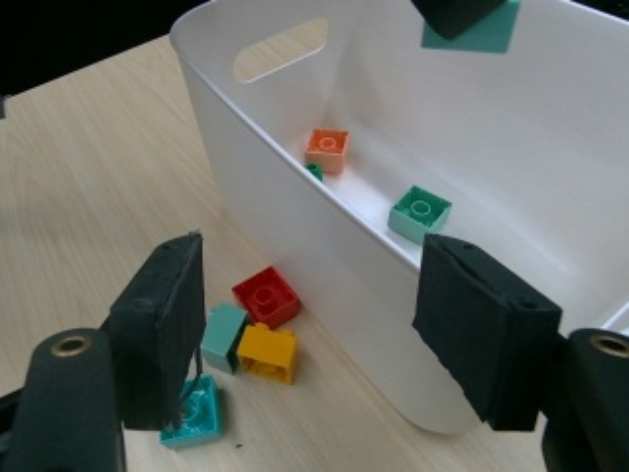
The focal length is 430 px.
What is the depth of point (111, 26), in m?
0.800
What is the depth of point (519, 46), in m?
0.251
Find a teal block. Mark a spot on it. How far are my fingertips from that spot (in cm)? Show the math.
Where the fingertips would meet: pixel (308, 260), depth ≈ 11.2 cm
Teal block: pixel (417, 215), depth ≈ 30.0 cm
Forward = object depth - fingertip depth = 30.0 - 11.2 = 18.8 cm
Right of the fingertips ≈ 9.2 cm
Down from the fingertips ≈ -2.1 cm
Total distance = sqrt(forward^2 + right^2 + down^2) = sqrt(18.8^2 + 9.2^2 + (-2.1)^2) = 21.0 cm
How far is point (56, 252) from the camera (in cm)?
33.9
